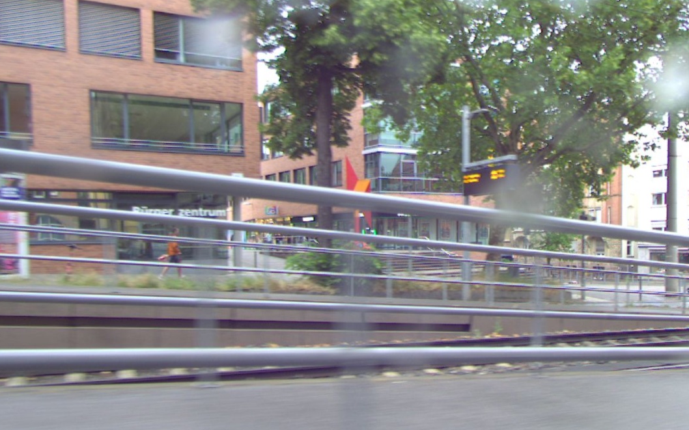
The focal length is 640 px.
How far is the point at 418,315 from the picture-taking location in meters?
12.2

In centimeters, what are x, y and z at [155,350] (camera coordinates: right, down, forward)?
(-289, 203, 1007)

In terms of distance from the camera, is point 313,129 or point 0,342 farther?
point 313,129

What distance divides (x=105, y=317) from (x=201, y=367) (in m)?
2.09

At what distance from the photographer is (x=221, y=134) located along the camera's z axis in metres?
28.4

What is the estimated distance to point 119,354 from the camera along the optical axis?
29.4ft

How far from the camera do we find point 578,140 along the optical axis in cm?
2299

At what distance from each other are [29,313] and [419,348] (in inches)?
236

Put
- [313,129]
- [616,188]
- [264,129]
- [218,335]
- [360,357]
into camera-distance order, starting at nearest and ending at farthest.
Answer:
[360,357] < [218,335] < [313,129] < [264,129] < [616,188]

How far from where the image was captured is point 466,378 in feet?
24.8

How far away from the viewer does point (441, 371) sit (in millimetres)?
8540

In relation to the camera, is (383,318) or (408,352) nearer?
(408,352)

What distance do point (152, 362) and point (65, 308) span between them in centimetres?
171

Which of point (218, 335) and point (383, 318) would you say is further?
point (383, 318)

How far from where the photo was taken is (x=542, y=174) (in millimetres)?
29517

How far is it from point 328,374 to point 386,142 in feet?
127

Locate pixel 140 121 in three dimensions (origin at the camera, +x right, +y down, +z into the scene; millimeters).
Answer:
(-9810, -4319, 32692)

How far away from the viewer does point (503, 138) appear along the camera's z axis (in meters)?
28.1

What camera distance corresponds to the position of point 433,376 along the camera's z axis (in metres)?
8.27

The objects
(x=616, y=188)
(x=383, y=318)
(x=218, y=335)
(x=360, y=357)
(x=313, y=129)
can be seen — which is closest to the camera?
(x=360, y=357)

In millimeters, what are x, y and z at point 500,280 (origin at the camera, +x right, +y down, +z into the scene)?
(5242, 2086, 21016)

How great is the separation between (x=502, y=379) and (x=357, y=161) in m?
40.5

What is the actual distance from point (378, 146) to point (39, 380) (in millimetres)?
39597
